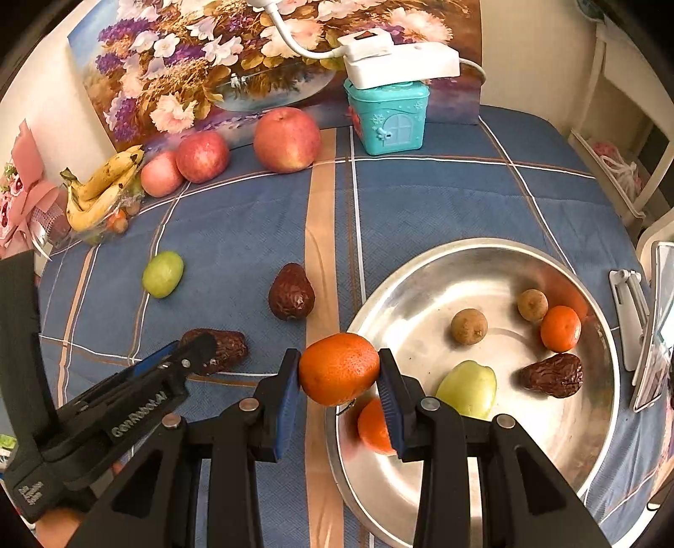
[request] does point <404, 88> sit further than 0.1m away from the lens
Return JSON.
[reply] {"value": true}
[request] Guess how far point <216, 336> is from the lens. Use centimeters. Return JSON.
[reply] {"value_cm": 18.0}
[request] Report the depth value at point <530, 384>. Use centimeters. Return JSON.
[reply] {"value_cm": 13.9}
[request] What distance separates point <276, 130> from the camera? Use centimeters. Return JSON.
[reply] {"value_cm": 22.3}
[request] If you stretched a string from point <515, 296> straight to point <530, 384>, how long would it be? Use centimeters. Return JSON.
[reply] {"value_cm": 7.1}
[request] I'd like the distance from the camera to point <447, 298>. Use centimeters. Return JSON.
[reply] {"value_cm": 18.1}
